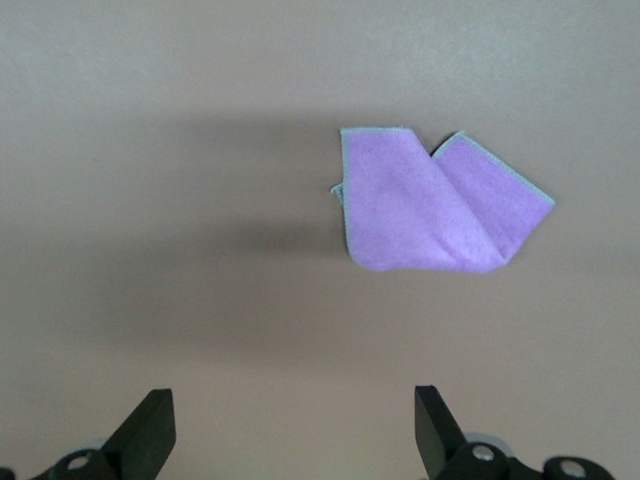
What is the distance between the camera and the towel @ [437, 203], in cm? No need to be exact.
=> 38
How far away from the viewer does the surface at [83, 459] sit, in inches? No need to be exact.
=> 4
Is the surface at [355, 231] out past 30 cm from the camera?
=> Yes
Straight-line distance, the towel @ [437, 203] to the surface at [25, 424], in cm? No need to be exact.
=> 65
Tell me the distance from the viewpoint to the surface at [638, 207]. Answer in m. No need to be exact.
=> 0.37
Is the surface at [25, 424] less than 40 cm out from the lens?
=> No
